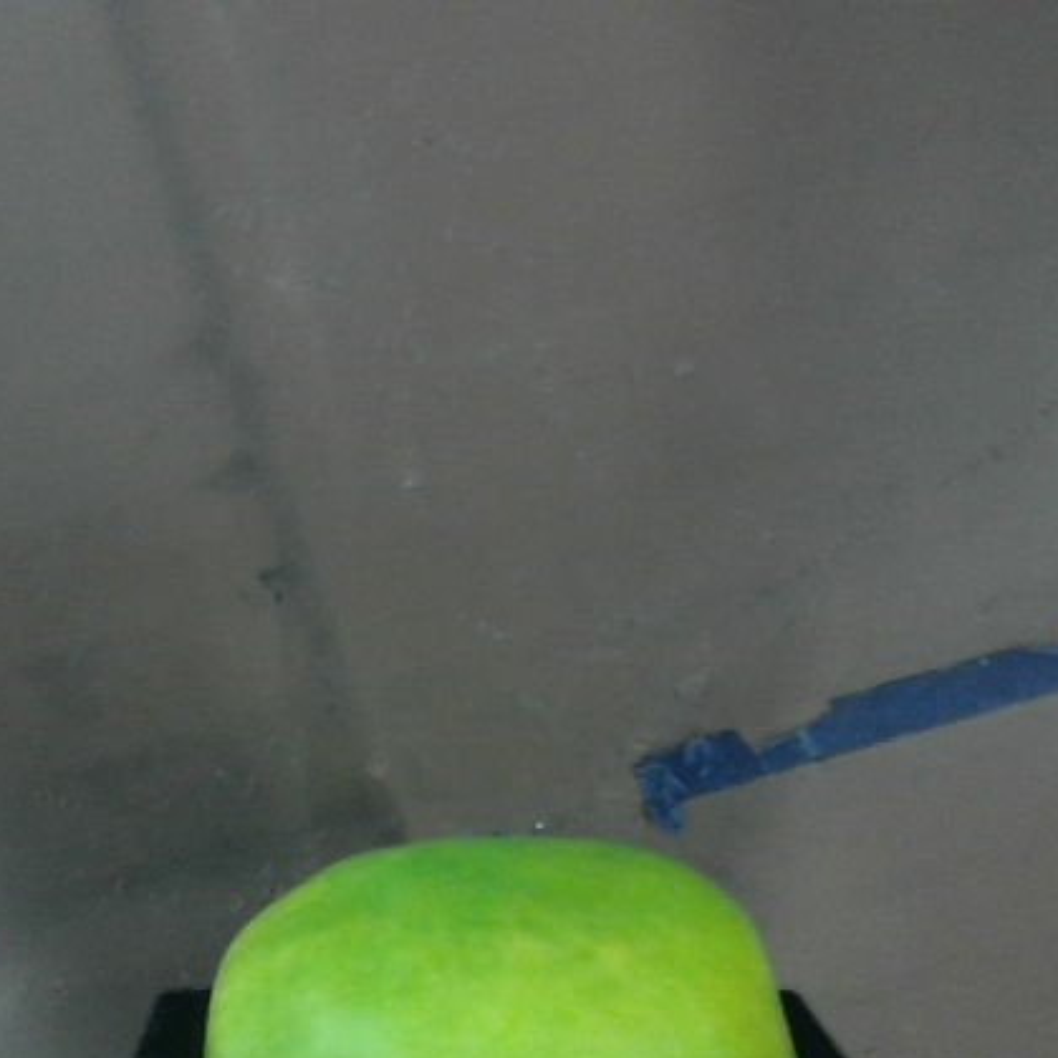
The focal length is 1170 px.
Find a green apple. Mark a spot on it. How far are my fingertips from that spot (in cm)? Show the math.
Where the fingertips would meet: at (488, 1030), depth: about 16.0 cm
Green apple: at (468, 1023), depth: about 12.4 cm
Ahead = object depth - fingertip depth = 12.4 - 16.0 = -3.6 cm
Right of the fingertips: about -0.5 cm
Down from the fingertips: about -1.4 cm
Distance = sqrt(ahead^2 + right^2 + down^2) = sqrt((-3.6)^2 + (-0.5)^2 + (-1.4)^2) = 3.9 cm
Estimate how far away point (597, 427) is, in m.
0.18
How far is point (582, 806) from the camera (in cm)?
20.1
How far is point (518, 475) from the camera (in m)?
0.19
